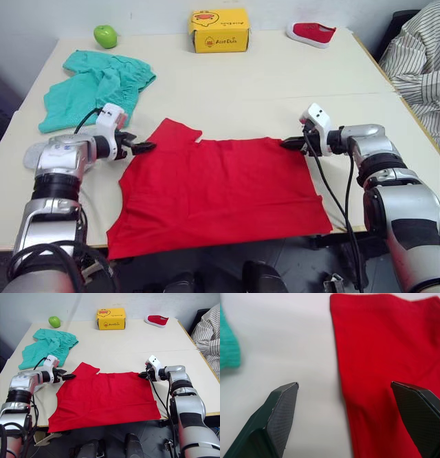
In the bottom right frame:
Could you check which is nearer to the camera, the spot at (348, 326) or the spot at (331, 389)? The spot at (331, 389).
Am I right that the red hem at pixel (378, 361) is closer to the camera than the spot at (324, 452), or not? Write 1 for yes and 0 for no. 0
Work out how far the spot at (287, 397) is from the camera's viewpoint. Around 7.4 centimetres.
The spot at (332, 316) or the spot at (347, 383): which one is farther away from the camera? The spot at (332, 316).
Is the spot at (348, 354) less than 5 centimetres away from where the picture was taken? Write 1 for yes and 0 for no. 0
